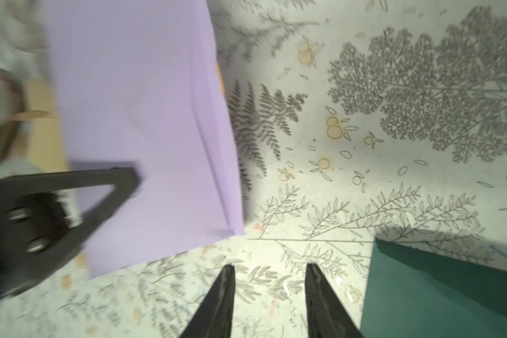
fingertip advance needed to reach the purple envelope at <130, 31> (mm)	120
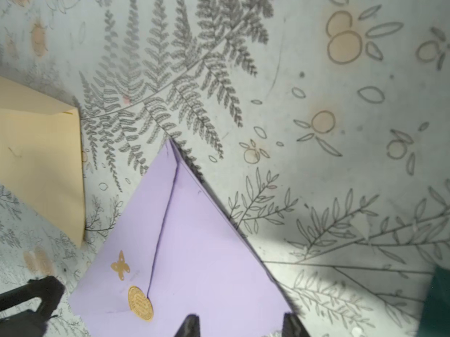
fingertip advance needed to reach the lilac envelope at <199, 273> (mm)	47
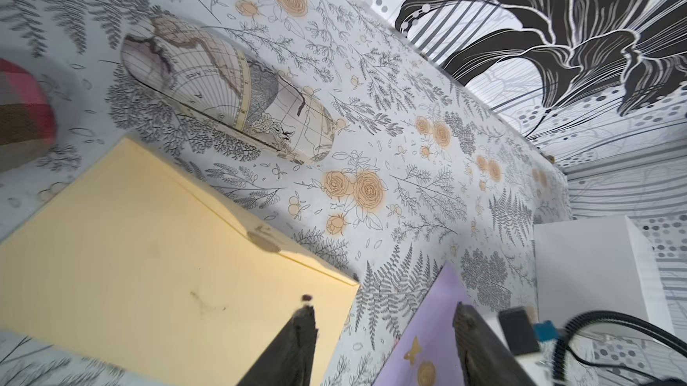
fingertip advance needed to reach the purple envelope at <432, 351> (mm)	120
